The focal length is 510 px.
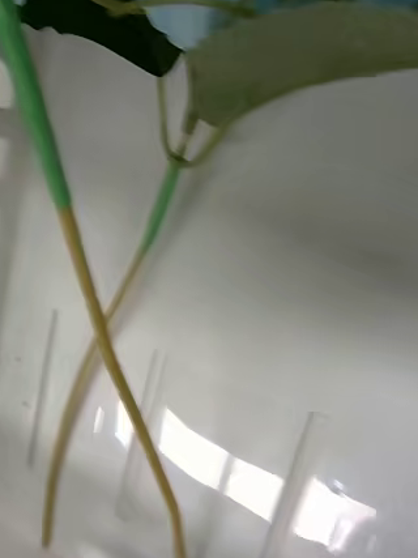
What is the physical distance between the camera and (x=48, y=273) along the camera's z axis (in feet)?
0.682

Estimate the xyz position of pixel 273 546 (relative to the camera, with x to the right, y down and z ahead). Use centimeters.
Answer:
(2.4, 9.7, 17.9)

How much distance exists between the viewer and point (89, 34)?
0.463 ft

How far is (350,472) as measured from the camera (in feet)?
0.547

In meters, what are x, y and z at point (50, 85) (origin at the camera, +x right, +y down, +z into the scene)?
(-0.061, -0.073, 0.200)

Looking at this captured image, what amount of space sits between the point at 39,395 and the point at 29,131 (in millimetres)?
109

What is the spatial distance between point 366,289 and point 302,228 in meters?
0.028

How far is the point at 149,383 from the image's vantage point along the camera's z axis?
0.194 m

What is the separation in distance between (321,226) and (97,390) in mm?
108

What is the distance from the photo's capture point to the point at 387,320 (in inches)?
6.30

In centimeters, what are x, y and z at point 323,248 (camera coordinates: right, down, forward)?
(3.6, -0.9, 16.6)

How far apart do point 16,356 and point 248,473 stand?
0.112 meters

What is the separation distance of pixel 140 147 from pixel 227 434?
108 millimetres

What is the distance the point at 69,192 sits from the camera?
0.201 metres

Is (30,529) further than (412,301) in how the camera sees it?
Yes

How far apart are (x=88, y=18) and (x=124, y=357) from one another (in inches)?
4.52

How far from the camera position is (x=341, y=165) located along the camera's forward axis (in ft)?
0.532

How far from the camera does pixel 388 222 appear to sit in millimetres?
158

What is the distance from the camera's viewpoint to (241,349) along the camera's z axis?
179 millimetres

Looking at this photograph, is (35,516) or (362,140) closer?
(362,140)
